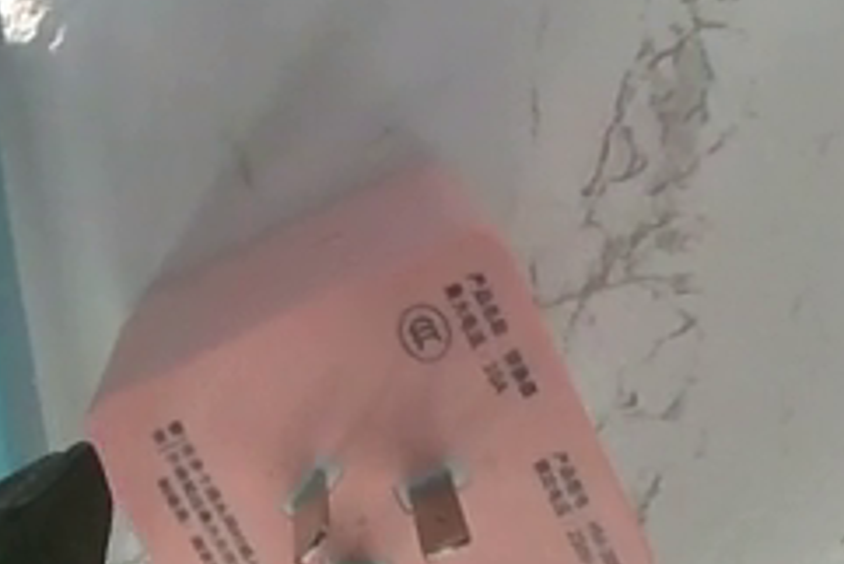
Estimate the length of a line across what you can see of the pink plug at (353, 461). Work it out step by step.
True size ≈ 5.9 cm
Opposite edges: (153, 560), (562, 360)
Size in pixels = √((562 − 153)² + (560 − 360)²) = 455 px
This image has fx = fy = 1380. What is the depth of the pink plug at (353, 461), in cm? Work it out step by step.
Distance from the camera = focal length × true size / size in pixels = 1380 × 5.9 / 455 = 17.9 cm
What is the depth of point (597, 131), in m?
0.239
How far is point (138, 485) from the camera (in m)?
0.175
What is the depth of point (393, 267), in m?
0.175
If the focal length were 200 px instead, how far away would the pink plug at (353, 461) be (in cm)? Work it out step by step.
Distance from the camera = focal length × true size / size in pixels = 200 × 5.9 / 455 = 2.6 cm
